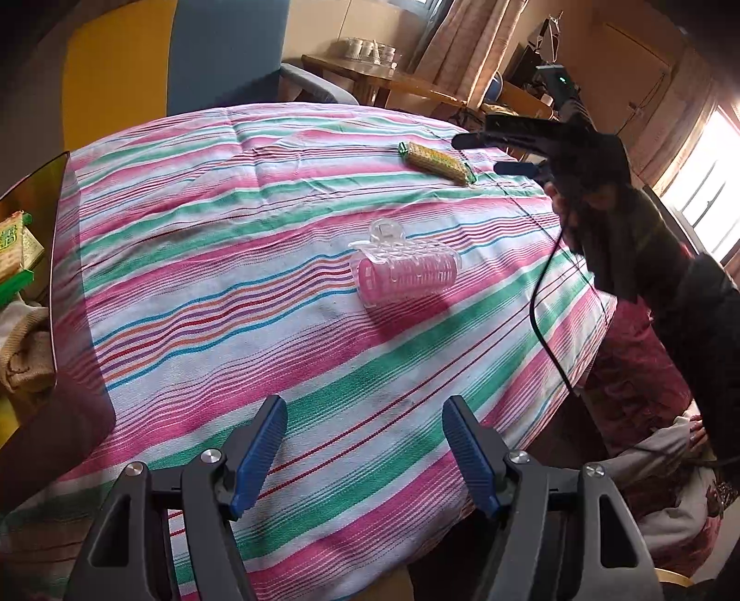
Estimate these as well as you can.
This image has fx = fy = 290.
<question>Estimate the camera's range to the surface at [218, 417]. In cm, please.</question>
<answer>roughly 11.4 cm</answer>
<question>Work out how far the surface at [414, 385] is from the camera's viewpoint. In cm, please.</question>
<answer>roughly 15.0 cm</answer>
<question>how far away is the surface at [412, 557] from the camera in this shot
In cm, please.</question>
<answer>roughly 10.6 cm</answer>
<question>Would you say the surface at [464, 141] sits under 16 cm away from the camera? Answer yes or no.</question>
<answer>no</answer>
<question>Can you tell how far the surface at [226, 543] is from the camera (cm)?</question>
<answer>roughly 4.3 cm</answer>
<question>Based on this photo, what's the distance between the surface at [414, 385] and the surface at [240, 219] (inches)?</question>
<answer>roughly 6.6 in</answer>
